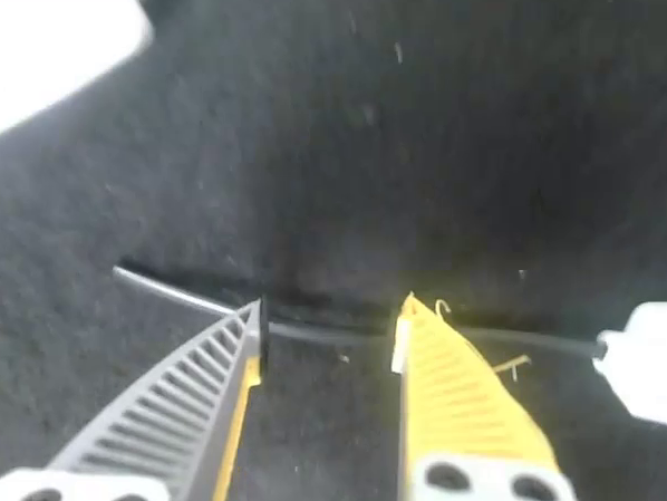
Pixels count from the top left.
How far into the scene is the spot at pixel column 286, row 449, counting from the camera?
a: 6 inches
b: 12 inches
a
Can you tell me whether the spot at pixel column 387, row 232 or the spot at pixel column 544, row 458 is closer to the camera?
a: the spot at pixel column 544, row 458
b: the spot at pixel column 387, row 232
a
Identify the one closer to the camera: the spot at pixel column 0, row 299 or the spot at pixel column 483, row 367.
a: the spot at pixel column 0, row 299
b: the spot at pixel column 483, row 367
b
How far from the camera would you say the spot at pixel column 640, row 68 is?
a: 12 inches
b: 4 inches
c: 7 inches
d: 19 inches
b
